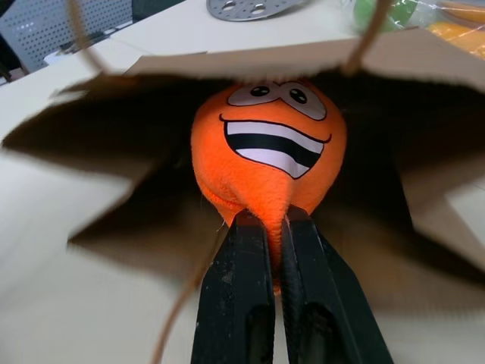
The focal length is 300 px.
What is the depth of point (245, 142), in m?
0.103
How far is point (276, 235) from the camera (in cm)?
8.3
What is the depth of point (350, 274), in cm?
6.6
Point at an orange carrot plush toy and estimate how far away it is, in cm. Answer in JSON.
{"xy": [268, 139], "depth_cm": 10.3}
